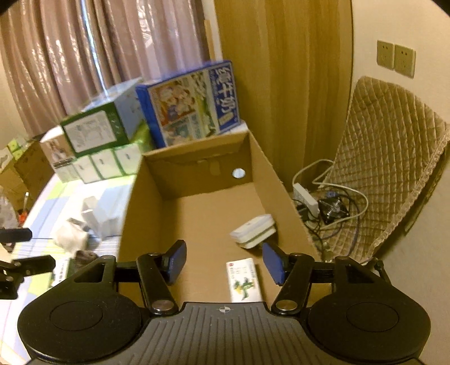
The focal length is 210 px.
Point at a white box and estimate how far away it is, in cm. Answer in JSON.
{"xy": [243, 279], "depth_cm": 28.6}
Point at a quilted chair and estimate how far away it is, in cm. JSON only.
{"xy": [388, 173], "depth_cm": 49.3}
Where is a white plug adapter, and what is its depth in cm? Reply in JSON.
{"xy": [254, 230], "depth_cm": 31.0}
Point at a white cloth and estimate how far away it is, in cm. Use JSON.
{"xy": [69, 236], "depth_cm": 36.3}
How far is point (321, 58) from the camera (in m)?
0.588
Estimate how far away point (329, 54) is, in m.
0.577
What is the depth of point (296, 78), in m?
0.643
